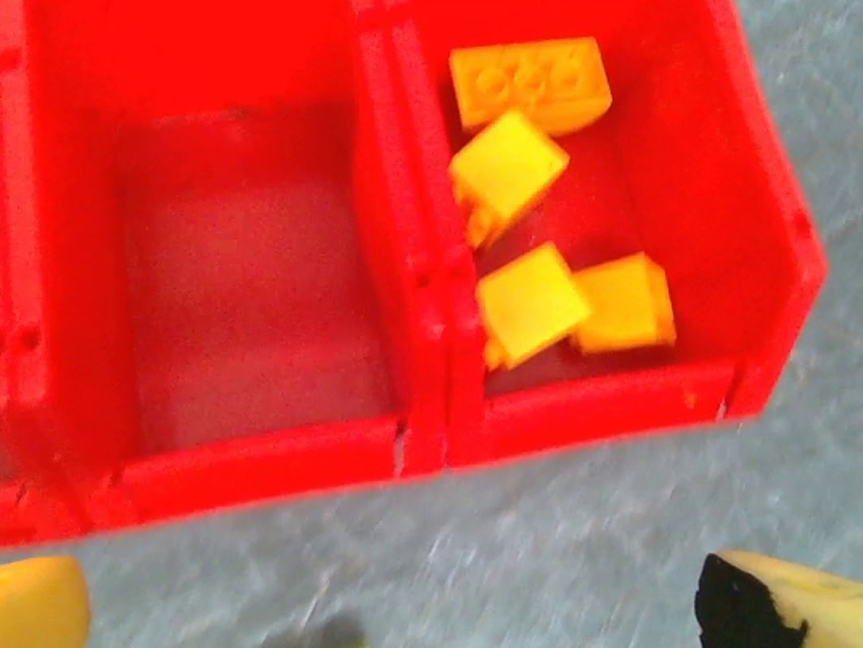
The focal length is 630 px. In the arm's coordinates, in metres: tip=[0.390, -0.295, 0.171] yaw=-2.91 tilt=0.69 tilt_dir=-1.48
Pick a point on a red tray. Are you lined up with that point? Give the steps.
Red tray: at (174, 270)
Where the gripper would land if lowered vertically: (342, 537)
Error right in the picture: about -0.070 m
Error up in the picture: about 0.106 m
Picture right, in the arm's axes = (cos(yaw), sin(yaw)) = (cos(-2.91), sin(-2.91)) = (-0.973, -0.230)
Picture up, in the arm's axes = (-sin(yaw), cos(yaw)) = (0.230, -0.973)
Move = error right * picture right + error up * picture up = -0.070 * (-0.973, -0.230) + 0.106 * (0.230, -0.973) = (0.092, -0.087) m
New position = tip + move = (0.390, -0.295) + (0.092, -0.087) = (0.482, -0.382) m
Length of the move = sqrt(0.092^2 + (-0.087)^2) = 0.127 m
Lined up (within 0.02 m)? 0.127 >= 0.02, so no
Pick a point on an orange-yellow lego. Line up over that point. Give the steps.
Orange-yellow lego: at (552, 79)
Where the gripper would land if lowered vertically: (342, 537)
Error right in the picture: about 0.086 m
Error up in the picture: about 0.184 m
Picture right, in the arm's axes = (cos(yaw), sin(yaw)) = (cos(-2.91), sin(-2.91)) = (-0.973, -0.230)
Picture up, in the arm's axes = (-sin(yaw), cos(yaw)) = (0.230, -0.973)
Move = error right * picture right + error up * picture up = 0.086 * (-0.973, -0.230) + 0.184 * (0.230, -0.973) = (-0.041, -0.199) m
New position = tip + move = (0.390, -0.295) + (-0.041, -0.199) = (0.349, -0.494) m
Length of the move = sqrt((-0.041)^2 + (-0.199)^2) = 0.203 m
Lined up to begin with (within 0.02 m)? 0.203 >= 0.02, so no
